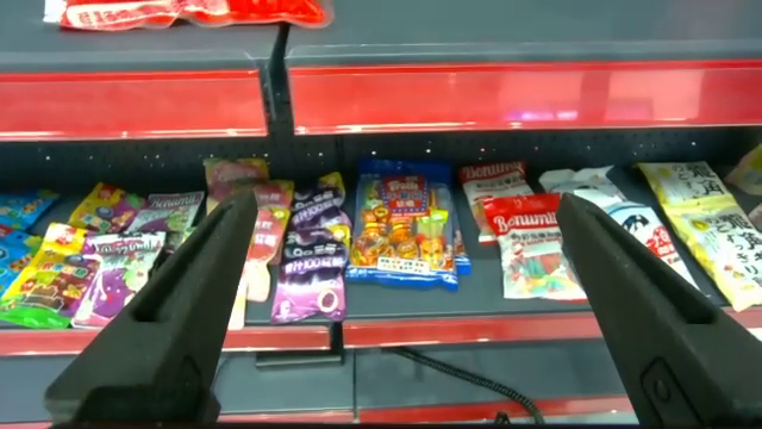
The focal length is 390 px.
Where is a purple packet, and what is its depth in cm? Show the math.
Position in the image: (316, 249)
Edge pixels: (280, 272), (342, 276)
Apparent size = sqrt((342 - 280)^2 + (276 - 272)^2) = 62 px
Real size ≈ 9.0 cm
Depth = focal length * real size / apparent size = 390 * 9.0 / 62 = 56.6 cm
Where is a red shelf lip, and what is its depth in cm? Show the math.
Position in the image: (636, 94)
Edge pixels: (525, 64), (525, 128)
Apparent size = 128 - 64 = 64 px
Real size ≈ 3.6 cm
Depth = focal length * real size / apparent size = 390 * 3.6 / 64 = 21.9 cm
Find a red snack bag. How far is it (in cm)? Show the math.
Position in the image: (538, 275)
Edge pixels: (521, 195), (544, 296)
Apparent size = sqrt((544 - 521)^2 + (296 - 195)^2) = 104 px
Real size ≈ 15.4 cm
Depth = focal length * real size / apparent size = 390 * 15.4 / 104 = 57.8 cm
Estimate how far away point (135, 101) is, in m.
0.212
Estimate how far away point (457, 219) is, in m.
0.595
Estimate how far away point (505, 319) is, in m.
0.519
